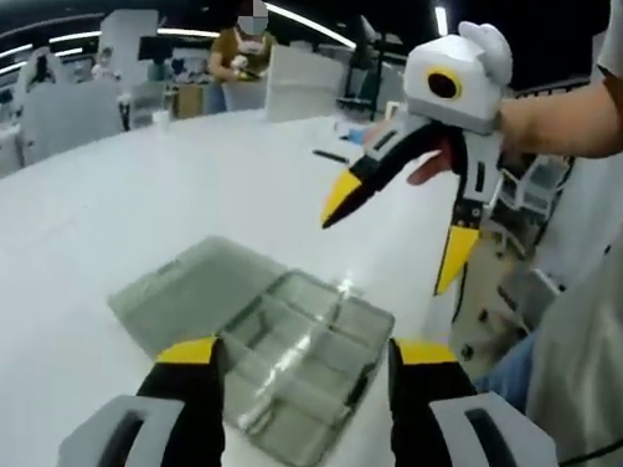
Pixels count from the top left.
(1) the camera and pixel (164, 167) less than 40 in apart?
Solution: yes
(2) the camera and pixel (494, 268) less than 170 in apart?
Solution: yes
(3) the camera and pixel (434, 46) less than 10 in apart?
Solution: yes
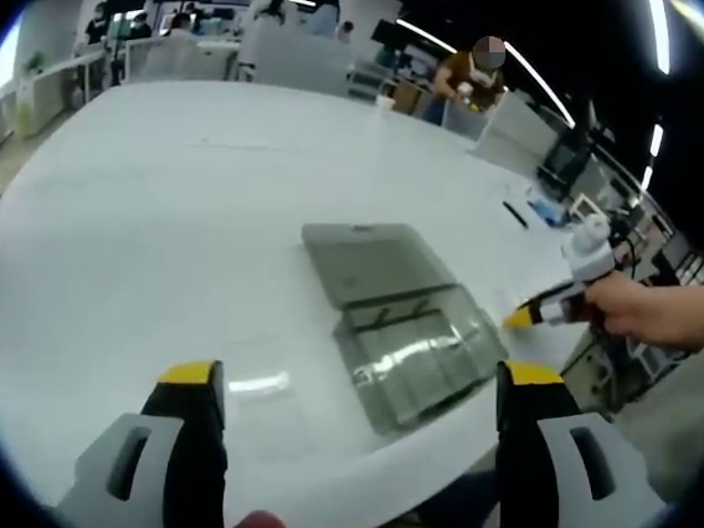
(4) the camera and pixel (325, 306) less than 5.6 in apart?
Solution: no
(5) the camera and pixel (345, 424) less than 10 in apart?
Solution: yes
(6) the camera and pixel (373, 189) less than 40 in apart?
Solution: yes
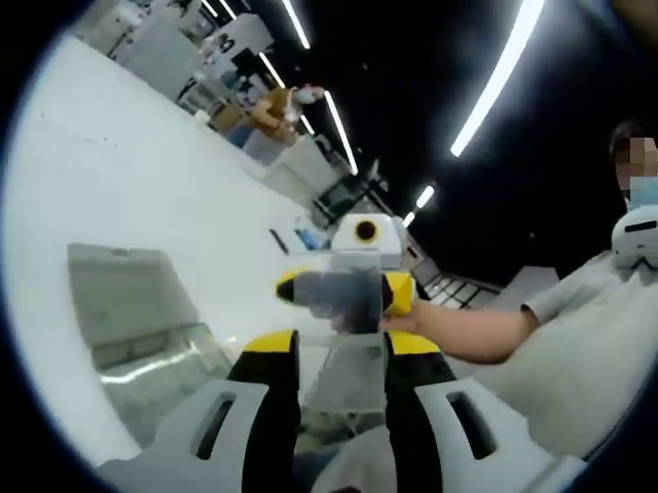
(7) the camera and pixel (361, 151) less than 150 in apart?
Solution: no
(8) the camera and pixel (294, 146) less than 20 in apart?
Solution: no
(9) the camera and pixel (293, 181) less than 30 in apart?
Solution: no
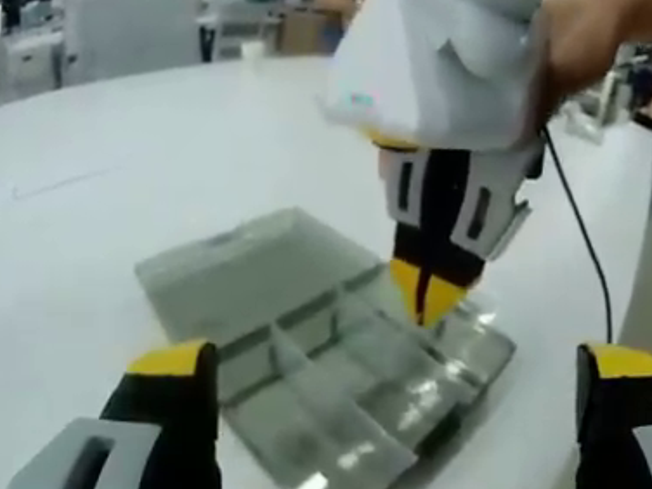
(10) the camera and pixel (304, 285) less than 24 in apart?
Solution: yes
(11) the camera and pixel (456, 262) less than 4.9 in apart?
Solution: no
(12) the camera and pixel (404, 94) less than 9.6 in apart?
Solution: yes
